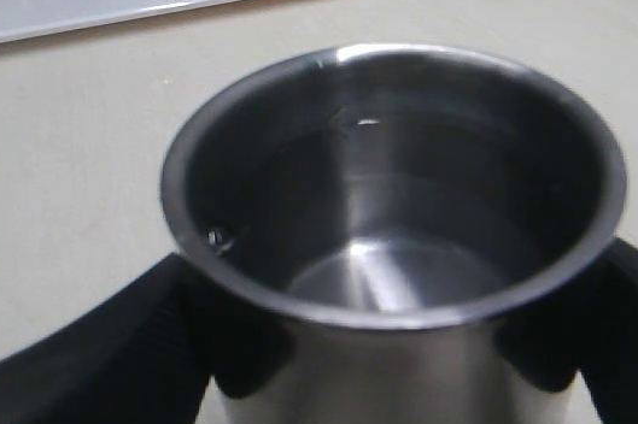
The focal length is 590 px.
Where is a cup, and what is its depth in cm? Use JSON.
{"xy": [391, 215], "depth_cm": 14.7}
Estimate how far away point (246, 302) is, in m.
0.077
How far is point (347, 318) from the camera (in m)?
0.073
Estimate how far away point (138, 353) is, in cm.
8.4
